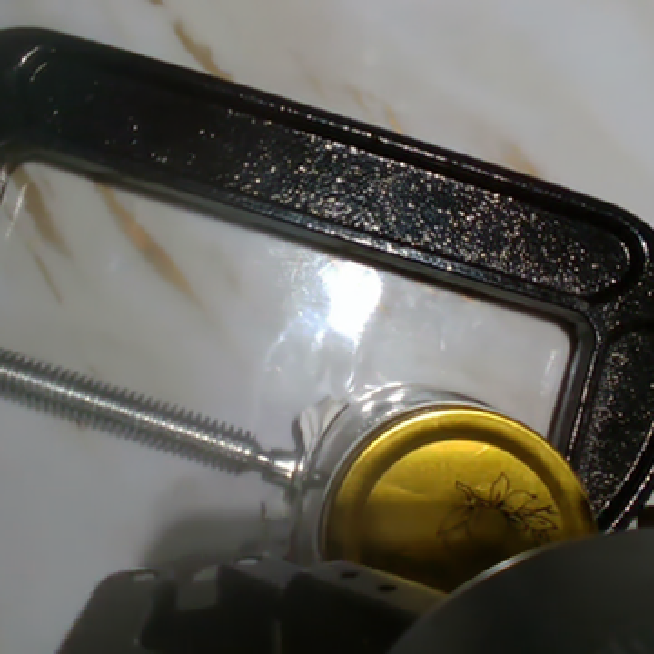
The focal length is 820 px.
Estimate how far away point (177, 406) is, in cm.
30.1
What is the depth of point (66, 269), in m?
0.304
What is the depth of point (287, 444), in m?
0.301
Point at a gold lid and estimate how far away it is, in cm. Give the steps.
Pixel: (458, 493)
Opposite edges: (322, 545), (556, 451)
Span in pixels = sqrt((556 - 322)**2 + (545 - 451)**2) = 252 px
True span ~ 6.7 cm
Depth = focal length * true span / span in pixels = 820 * 6.7 / 252 = 21.8 cm
